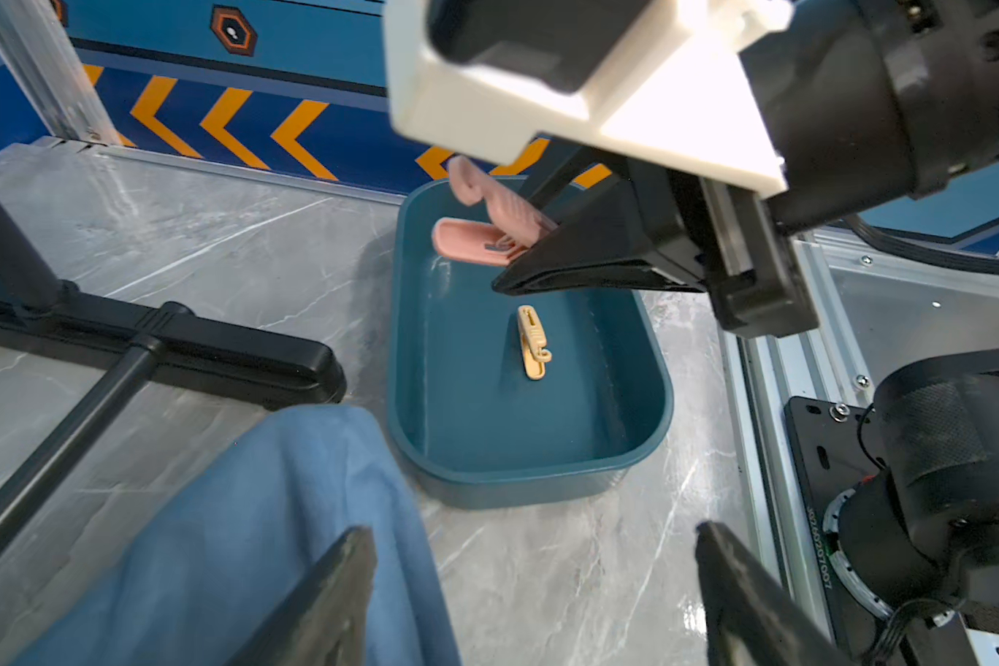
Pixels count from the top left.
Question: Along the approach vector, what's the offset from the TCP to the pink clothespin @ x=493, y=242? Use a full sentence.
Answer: The axial distance from the jaws to the pink clothespin @ x=493, y=242 is 9.8 cm.

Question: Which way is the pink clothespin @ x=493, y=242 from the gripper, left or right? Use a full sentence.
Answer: From the hand's current position, the pink clothespin @ x=493, y=242 is to the left.

